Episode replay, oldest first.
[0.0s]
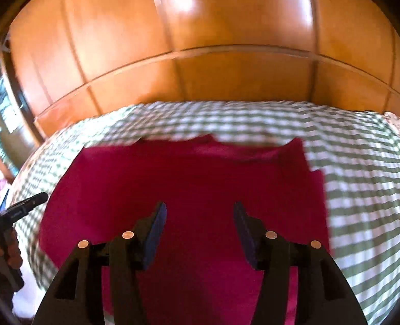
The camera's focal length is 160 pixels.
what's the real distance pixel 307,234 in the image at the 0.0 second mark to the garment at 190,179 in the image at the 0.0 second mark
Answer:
about 0.153 meters
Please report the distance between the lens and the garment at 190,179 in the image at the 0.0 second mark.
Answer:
about 0.191 meters
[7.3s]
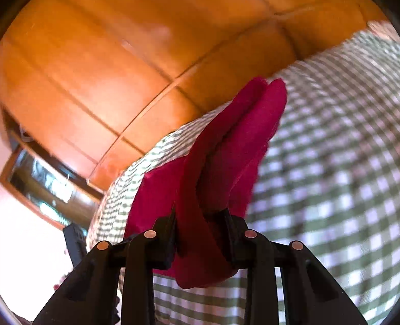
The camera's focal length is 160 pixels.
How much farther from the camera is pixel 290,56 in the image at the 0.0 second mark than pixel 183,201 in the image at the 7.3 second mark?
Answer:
0.197 meters
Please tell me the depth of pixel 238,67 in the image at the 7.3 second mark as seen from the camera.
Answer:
about 0.399 meters
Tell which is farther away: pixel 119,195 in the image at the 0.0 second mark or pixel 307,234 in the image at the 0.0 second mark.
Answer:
pixel 119,195 in the image at the 0.0 second mark
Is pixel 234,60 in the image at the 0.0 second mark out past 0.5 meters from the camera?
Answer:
no
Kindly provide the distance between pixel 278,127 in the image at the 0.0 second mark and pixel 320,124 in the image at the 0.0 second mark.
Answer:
about 0.115 meters
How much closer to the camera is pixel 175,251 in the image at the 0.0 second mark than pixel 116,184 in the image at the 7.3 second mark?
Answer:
0.601 meters
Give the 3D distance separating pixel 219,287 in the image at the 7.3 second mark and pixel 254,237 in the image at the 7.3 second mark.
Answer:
about 0.146 meters
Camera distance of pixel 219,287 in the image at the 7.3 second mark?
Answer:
about 0.157 meters
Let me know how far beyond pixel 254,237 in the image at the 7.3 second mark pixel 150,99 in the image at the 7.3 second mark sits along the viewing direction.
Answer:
about 0.443 meters
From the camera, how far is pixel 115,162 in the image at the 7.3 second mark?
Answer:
about 0.816 meters
